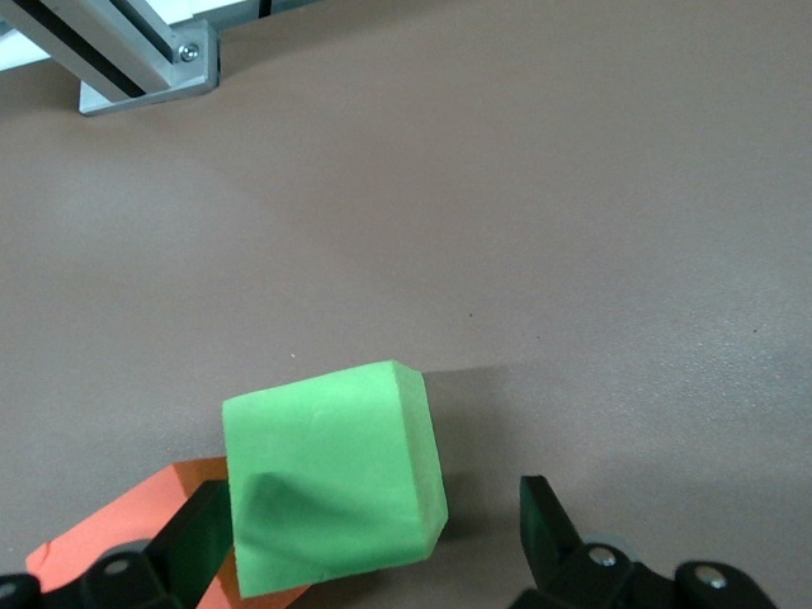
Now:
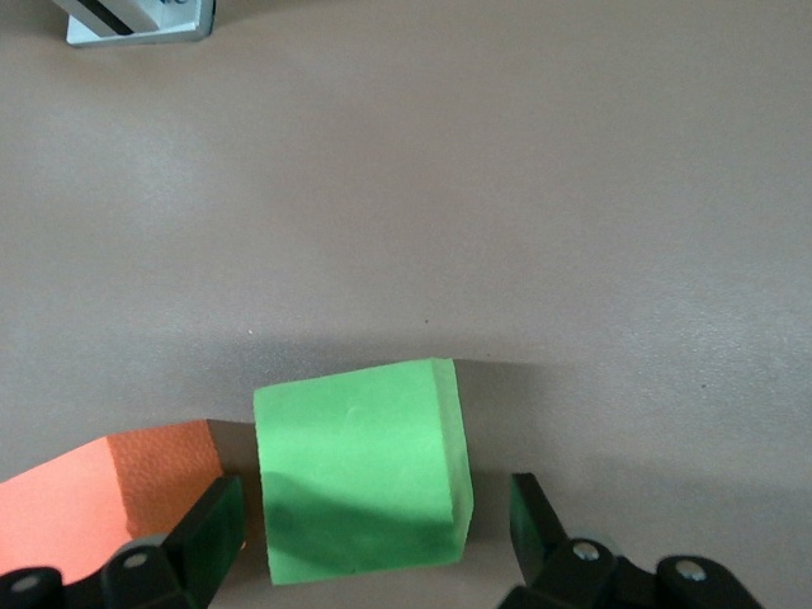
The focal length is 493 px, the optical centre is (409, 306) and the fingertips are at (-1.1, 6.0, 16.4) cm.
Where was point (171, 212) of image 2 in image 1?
[192, 250]
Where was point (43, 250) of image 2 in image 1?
[67, 310]
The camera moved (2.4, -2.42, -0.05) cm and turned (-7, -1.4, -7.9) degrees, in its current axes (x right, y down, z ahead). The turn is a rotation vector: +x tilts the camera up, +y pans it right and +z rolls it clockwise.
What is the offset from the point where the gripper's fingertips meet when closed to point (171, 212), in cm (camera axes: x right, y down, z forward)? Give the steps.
In image 1: (192, 250)
Lens distortion: small
Without the rotation = (192, 250) rotated by (7, 1.4, 7.9) degrees = (215, 160)
Parallax in y = 160 - 212 = -52 px
Pixels from centre = 160 - 306 = -146 px
Depth = (focal length · move down - pixels from centre · move ahead) / parallax = (493 · (-2.42) - (-146) · (-0.05)) / (-52) = (-1193.06 - 7.3) / (-52) = -1200.36 / (-52) = 23.1 cm
Right of the camera = (x - centre x) · depth / focal length = (171 - 409) · 23.1 / 493 = -11.2 cm
Down from the camera = (y - centre y) · depth / focal length = (212 - 306) · 23.1 / 493 = -4.4 cm
From the fingertips = (right, down, depth) - fingertips = (-11.2, -4.4, 23.1) - (-1.1, 6.0, 16.4) = (-10.1, -10.4, 6.7) cm
Is that point where the fingertips would close? no
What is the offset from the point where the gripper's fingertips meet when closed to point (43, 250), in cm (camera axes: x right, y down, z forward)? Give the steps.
In image 1: (67, 310)
Lens distortion: small
Without the rotation = (67, 310) rotated by (7, 1.4, 7.9) degrees = (87, 204)
Parallax in y = 204 - 250 = -46 px
Pixels from centre = 204 - 306 = -102 px
Depth = (focal length · move down - pixels from centre · move ahead) / parallax = (493 · (-2.42) - (-102) · (-0.05)) / (-46) = (-1193.06 - 5.1) / (-46) = -1198.16 / (-46) = 26.0 cm
Right of the camera ≈ -19.5 cm
Down from the camera ≈ -3.0 cm
From the fingertips = (right, down, depth) - fingertips = (-19.5, -3.0, 26.0) - (-1.1, 6.0, 16.4) = (-18.4, -9.0, 9.6) cm
Is that point where the fingertips would close? no
